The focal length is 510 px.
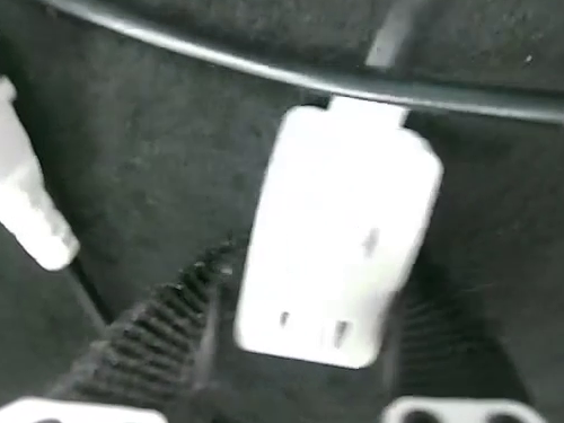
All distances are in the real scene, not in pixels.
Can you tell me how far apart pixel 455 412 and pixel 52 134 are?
0.309 feet

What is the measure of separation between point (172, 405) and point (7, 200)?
0.05m

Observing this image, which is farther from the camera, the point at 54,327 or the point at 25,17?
the point at 54,327

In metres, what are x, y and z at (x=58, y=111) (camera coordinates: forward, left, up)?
(0.108, 0.046, 0.021)

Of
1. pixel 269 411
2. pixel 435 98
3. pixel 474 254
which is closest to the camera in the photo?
pixel 435 98

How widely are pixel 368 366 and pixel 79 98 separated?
3.77 inches

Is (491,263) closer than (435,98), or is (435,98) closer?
(435,98)

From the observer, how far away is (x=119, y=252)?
0.12 m

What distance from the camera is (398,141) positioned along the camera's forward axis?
0.10 metres

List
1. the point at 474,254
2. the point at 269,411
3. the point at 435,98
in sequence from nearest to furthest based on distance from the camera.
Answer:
the point at 435,98, the point at 474,254, the point at 269,411

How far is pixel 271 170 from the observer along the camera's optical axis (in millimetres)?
103

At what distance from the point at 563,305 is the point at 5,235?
5.27 inches

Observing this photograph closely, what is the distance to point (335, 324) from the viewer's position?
11.8cm

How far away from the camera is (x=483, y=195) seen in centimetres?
11.0

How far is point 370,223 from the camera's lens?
0.11m

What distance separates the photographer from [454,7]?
9.4cm

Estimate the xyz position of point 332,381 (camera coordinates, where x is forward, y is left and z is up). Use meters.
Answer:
(0.139, -0.014, -0.046)

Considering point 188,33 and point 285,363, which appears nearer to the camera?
point 188,33

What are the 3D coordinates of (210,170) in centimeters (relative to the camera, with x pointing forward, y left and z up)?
(11.2, 1.6, 0.9)

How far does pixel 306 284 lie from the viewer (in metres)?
0.11

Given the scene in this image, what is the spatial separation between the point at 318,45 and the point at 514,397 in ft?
0.23

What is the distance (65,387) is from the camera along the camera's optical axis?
8.7 centimetres

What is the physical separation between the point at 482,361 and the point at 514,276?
3.9 centimetres
